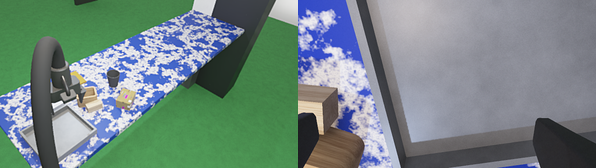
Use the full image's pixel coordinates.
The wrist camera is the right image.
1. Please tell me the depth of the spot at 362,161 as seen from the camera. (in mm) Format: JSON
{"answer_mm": 282}
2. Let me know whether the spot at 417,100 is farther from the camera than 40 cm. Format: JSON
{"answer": false}
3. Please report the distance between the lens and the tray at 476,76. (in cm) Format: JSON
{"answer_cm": 24.6}
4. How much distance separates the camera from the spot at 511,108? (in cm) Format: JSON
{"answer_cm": 25.8}
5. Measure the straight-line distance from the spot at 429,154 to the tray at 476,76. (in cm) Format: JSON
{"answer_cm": 9.6}
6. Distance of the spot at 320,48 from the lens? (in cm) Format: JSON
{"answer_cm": 23.9}
